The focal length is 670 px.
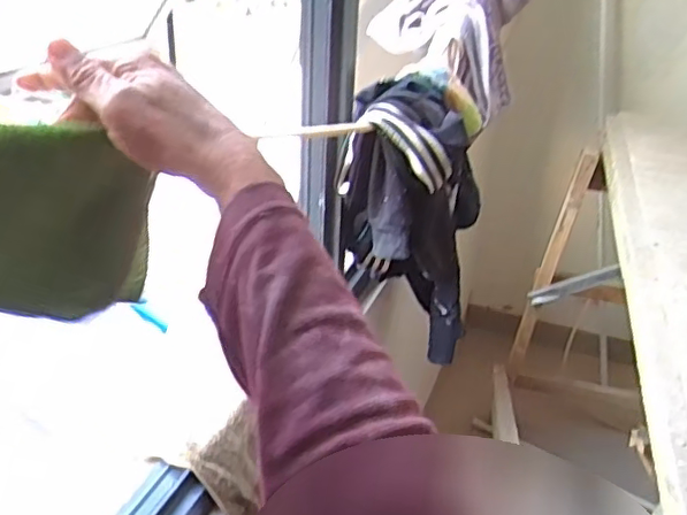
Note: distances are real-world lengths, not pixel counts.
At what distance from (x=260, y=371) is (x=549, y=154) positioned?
173.0cm

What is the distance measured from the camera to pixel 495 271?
219.7 cm

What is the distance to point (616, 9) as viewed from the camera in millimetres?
1682

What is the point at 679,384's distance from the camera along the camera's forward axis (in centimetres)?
74.4

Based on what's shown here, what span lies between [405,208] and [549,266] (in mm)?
850

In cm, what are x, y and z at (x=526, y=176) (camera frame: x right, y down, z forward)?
(54.7, -24.2, 200.9)

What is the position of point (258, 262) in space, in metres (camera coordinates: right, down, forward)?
(-0.043, 0.003, 0.340)

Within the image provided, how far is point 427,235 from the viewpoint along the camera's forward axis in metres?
1.05

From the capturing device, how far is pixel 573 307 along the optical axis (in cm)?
192.8

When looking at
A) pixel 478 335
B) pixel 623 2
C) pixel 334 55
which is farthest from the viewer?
pixel 478 335

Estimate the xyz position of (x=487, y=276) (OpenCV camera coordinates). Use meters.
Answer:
(0.478, 0.063, 2.235)

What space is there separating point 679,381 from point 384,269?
1.564ft

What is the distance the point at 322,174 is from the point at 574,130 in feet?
3.68

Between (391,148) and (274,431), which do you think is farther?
(391,148)

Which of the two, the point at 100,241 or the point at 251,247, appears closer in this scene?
the point at 251,247

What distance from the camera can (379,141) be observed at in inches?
34.70

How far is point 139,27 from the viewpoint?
1653 mm

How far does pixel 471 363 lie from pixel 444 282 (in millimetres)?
1284

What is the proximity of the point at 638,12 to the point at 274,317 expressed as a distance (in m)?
1.60

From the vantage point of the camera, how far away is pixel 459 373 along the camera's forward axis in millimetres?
2443

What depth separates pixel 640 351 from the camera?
83.9cm

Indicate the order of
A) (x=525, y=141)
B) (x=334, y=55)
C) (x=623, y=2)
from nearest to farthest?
(x=334, y=55), (x=623, y=2), (x=525, y=141)

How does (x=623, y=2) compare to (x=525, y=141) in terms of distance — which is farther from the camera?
(x=525, y=141)
